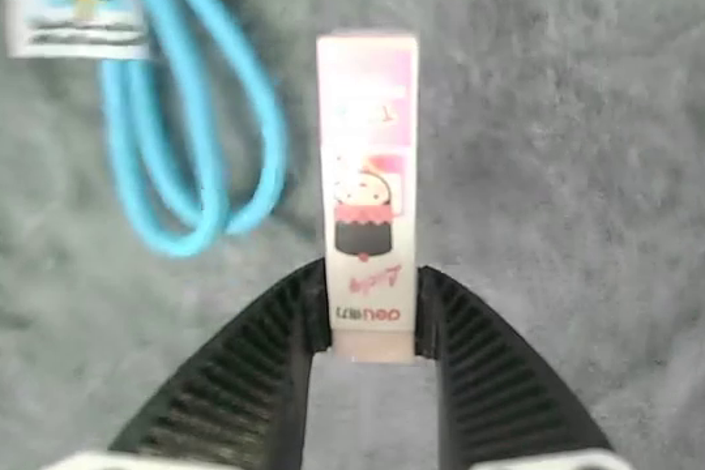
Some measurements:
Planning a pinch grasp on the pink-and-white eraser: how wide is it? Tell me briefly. 18 mm, roughly.
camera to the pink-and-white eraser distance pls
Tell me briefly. Estimated at 111 mm.
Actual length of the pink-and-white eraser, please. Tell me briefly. Estimated 68 mm.
